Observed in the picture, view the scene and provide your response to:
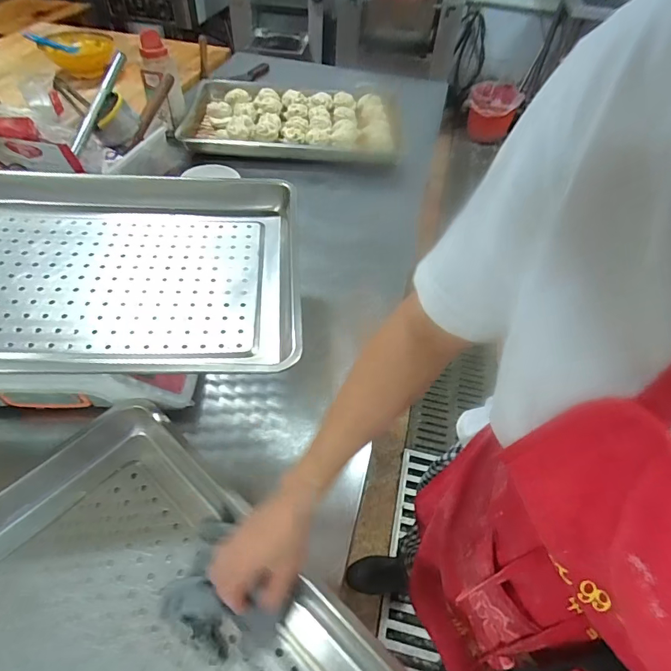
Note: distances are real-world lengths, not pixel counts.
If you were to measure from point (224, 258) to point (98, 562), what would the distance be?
0.437 meters

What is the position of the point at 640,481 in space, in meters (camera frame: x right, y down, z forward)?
(0.153, 0.074, 0.213)

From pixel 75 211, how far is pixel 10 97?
2.464 ft

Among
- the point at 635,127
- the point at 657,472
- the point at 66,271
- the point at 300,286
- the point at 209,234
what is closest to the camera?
the point at 635,127

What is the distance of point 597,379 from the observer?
223mm

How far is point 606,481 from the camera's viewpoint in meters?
0.232

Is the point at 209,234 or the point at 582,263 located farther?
the point at 209,234

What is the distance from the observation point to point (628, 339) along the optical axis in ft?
0.663

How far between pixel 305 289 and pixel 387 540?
900mm

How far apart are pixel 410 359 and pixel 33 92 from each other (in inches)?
51.41

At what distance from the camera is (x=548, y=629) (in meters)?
0.351

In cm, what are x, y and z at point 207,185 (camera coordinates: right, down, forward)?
(-22.0, -25.8, 72.4)

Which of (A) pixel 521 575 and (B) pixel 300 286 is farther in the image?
(B) pixel 300 286

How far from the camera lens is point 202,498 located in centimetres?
53.9

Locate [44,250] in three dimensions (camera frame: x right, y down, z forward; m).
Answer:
(-0.445, -0.130, 0.646)

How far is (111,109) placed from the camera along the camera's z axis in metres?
0.933

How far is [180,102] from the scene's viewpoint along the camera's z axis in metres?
1.236

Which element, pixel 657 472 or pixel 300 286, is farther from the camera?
pixel 300 286

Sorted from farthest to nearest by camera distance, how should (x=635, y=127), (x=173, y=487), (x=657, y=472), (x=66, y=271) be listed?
(x=66, y=271), (x=173, y=487), (x=657, y=472), (x=635, y=127)

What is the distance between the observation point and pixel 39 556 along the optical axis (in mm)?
495

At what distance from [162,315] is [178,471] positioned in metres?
0.211

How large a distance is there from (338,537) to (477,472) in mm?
195

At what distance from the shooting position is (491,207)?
263 millimetres
